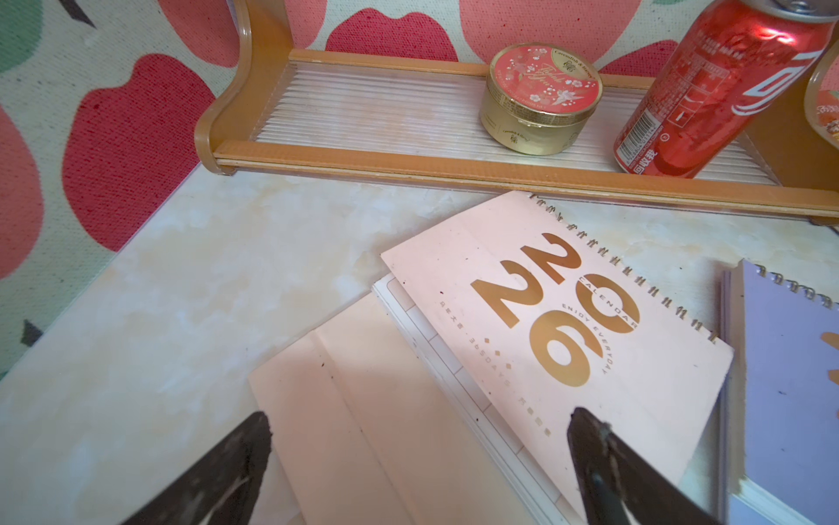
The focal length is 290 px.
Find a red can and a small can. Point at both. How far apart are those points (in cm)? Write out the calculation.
Red can: pixel (753, 44), depth ≈ 16.2 cm
Small can: pixel (543, 93), depth ≈ 24.4 cm
Offset across the image ≈ 8.2 cm
Depth offset = 24.4 - 16.2 = 8.2 cm
Total distance = sqrt(offset across the image^2 + depth offset^2) = sqrt(8.2^2 + 8.2^2) = 11.6 cm
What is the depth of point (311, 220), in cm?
21.3
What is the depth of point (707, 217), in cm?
23.4
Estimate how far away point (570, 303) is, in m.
0.163
